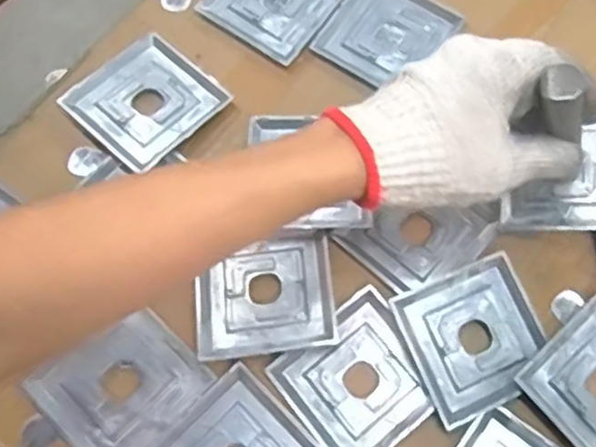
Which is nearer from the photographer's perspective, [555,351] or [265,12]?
[555,351]

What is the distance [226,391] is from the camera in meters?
0.464

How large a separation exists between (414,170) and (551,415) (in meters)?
0.191

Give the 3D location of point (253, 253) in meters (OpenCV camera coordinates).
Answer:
(-0.030, 0.021, 0.493)

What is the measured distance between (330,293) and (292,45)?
200mm

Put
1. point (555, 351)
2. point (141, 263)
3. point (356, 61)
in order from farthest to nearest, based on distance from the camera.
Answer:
point (356, 61) > point (555, 351) > point (141, 263)

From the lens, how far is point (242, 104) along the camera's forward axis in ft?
1.732

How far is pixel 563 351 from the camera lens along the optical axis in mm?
447

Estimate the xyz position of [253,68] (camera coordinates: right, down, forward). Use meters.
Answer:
(-0.033, -0.118, 0.537)

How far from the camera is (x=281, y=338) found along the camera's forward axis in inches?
18.33

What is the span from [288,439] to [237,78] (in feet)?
0.870

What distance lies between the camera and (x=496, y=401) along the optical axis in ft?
1.446

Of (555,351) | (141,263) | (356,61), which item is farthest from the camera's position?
(356,61)

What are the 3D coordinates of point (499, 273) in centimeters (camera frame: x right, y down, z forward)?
(13.9, 3.5, 46.8)

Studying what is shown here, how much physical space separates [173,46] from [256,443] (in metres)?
0.301

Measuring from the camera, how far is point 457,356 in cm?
45.0

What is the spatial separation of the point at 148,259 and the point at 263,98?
8.67 inches

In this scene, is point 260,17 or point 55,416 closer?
point 55,416

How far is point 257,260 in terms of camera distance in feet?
1.608

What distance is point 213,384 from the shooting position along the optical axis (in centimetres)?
46.4

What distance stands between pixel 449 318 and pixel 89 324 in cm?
22.6

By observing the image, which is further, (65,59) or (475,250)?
(65,59)

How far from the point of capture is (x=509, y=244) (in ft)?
1.577
